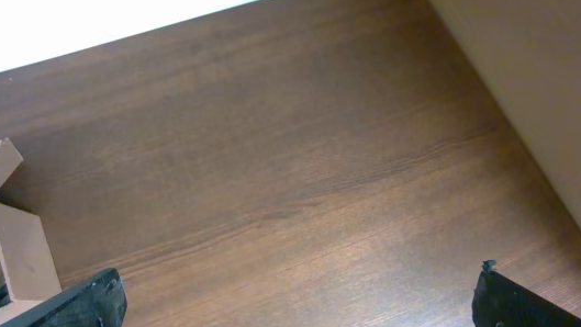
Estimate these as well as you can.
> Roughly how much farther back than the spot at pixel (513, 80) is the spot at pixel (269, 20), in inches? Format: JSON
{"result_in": 3.8}
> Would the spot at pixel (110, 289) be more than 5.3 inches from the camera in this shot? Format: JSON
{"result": false}
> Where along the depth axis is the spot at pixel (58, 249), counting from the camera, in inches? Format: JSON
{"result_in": 20.7}
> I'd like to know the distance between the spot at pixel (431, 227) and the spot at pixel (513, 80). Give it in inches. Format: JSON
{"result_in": 11.5}
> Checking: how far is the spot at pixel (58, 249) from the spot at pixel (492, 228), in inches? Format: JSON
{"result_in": 25.9}
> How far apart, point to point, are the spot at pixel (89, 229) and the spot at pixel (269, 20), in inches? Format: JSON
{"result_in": 18.9}
